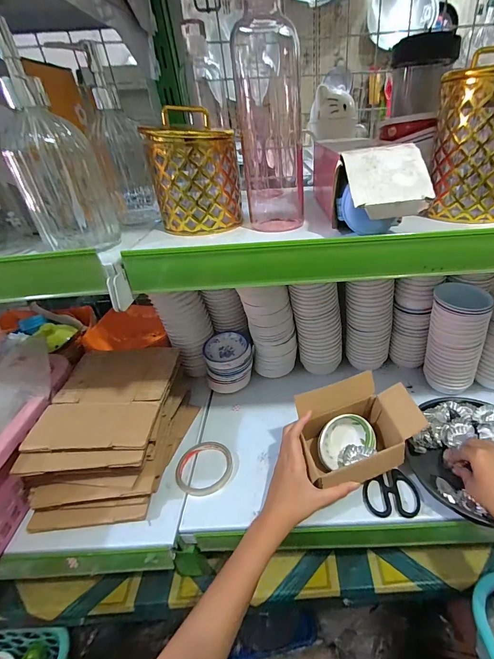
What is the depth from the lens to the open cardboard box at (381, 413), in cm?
48.8
